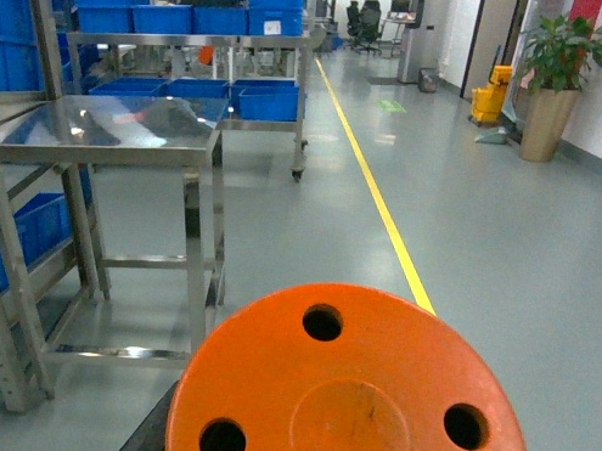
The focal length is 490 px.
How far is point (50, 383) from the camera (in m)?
1.47
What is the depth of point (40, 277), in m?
1.63
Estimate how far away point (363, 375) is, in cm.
6.7
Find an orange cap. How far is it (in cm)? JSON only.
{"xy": [352, 438], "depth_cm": 6.5}
